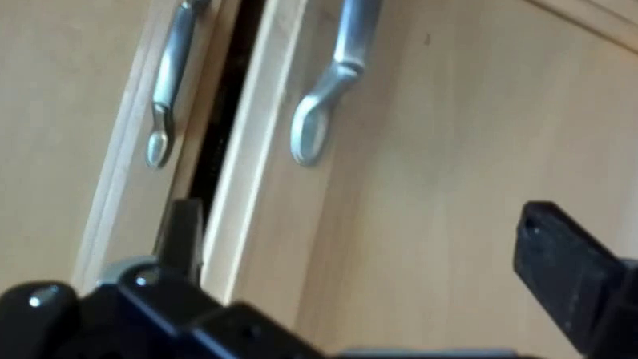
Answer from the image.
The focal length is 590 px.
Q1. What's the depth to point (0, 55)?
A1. 363 mm.

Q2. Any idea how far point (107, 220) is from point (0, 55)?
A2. 137 mm.

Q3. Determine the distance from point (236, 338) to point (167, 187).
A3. 259 mm.

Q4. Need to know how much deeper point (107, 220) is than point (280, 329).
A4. 243 mm.

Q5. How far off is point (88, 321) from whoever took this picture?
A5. 107 mm.

